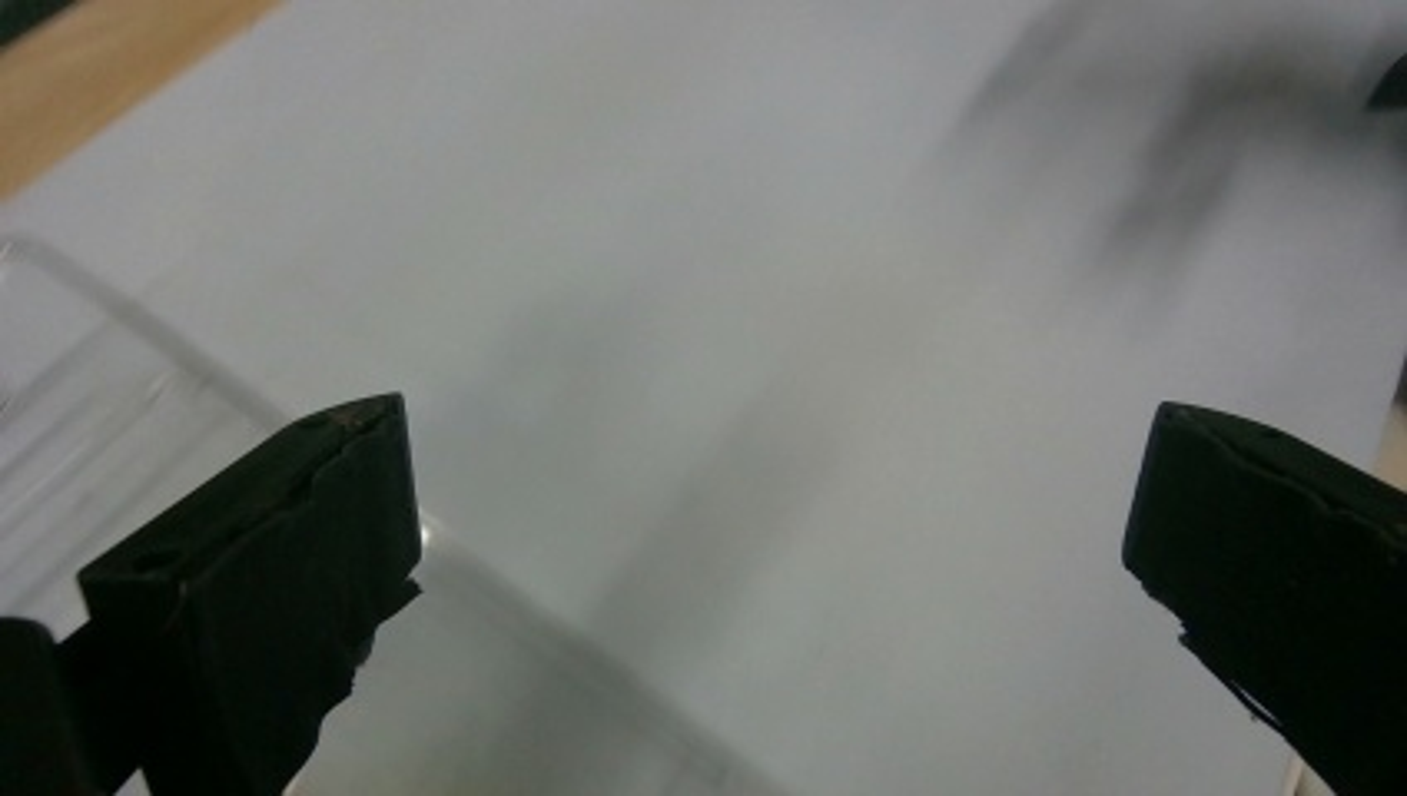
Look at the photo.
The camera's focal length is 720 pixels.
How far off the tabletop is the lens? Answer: 24.8 centimetres.
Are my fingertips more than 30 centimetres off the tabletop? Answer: No.
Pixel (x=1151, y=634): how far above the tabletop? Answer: 0.0 centimetres.
